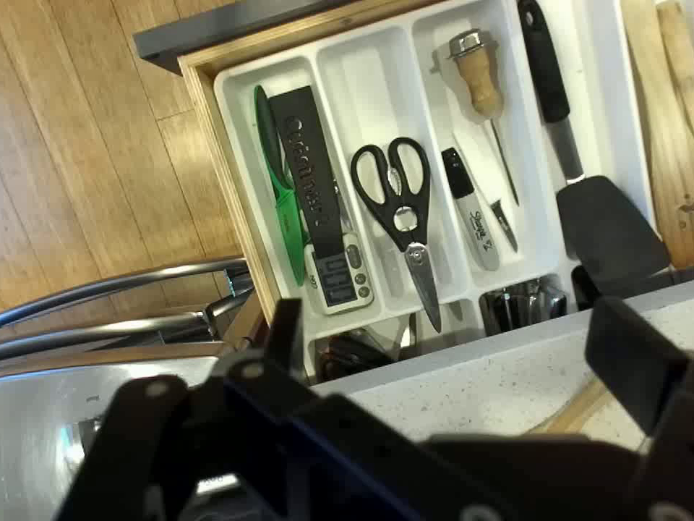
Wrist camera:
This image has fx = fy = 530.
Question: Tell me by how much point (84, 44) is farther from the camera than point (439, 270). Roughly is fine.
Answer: 68 centimetres

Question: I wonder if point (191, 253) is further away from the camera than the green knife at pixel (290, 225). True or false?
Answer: true

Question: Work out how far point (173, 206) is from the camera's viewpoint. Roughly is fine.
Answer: 132 centimetres

